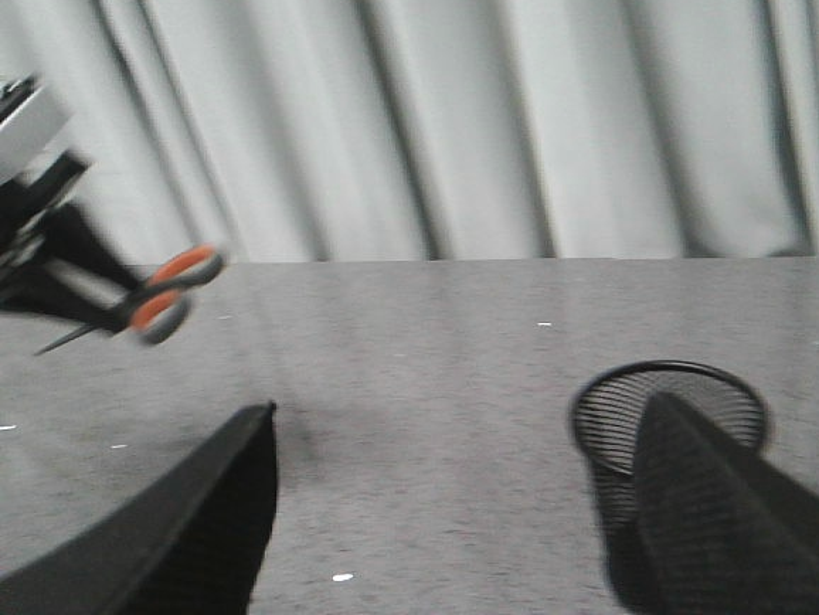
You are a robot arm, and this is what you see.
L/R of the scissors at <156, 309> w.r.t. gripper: Left
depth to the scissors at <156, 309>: 426 millimetres
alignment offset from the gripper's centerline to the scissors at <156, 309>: Left 181 millimetres and down 107 millimetres
